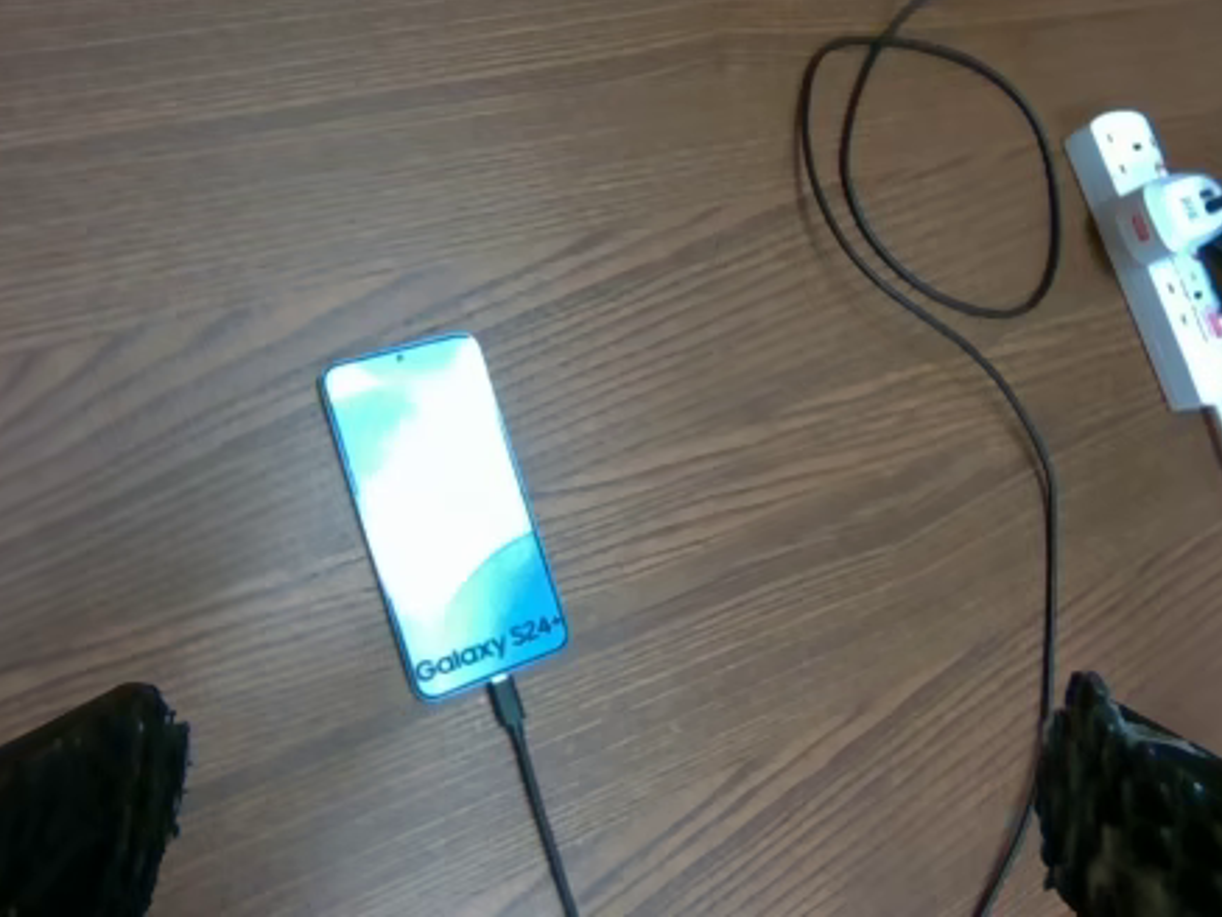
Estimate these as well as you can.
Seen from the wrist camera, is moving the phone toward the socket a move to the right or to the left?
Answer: right
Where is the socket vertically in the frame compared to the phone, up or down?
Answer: up
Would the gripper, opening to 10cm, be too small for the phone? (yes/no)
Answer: No.
